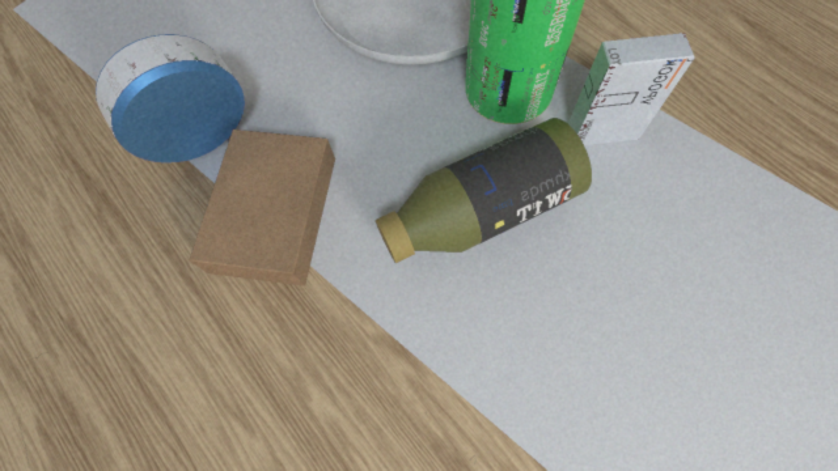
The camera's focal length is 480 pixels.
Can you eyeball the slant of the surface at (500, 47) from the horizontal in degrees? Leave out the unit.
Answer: 90
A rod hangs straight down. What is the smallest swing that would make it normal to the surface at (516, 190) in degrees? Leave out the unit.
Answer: 34
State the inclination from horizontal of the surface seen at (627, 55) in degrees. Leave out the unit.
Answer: 1
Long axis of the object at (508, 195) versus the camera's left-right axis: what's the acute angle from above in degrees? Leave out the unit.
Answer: 26
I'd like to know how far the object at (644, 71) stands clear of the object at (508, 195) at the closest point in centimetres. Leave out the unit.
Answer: 2.2
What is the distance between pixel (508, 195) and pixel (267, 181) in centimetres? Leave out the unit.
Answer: 15.6
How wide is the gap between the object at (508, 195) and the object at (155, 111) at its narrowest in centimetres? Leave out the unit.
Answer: 13.3
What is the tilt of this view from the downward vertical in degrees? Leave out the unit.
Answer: 22
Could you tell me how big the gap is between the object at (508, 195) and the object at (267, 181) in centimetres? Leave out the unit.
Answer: 4.3
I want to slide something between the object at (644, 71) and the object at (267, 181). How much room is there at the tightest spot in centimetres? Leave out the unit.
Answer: 17.1
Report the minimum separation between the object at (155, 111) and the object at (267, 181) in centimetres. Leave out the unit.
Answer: 1.3
